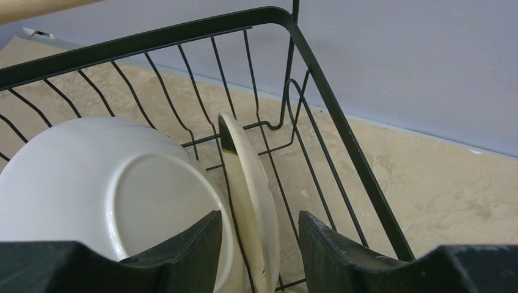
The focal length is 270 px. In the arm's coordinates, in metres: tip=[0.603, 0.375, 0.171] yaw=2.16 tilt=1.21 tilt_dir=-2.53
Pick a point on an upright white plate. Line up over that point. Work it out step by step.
Upright white plate: at (248, 177)
Spot straight below the gripper: (260, 216)
Gap right in the picture ≈ -0.007 m
Gap up in the picture ≈ 0.022 m
Picture right, in the arm's axes = (cos(yaw), sin(yaw)) = (cos(2.16), sin(2.16)) = (-0.556, 0.831)
Picture up, in the arm's axes = (-sin(yaw), cos(yaw)) = (-0.831, -0.556)
Move = gap right × picture right + gap up × picture up = -0.007 × (-0.556, 0.831) + 0.022 × (-0.831, -0.556) = (-0.014, -0.018) m
Target = tip + move = (0.603, 0.375) + (-0.014, -0.018) = (0.589, 0.357) m
Length of the move = √((-0.014)² + (-0.018)²) = 0.023 m
Lined up already (within 0.02 m)? 0.023 ≥ 0.02, so no
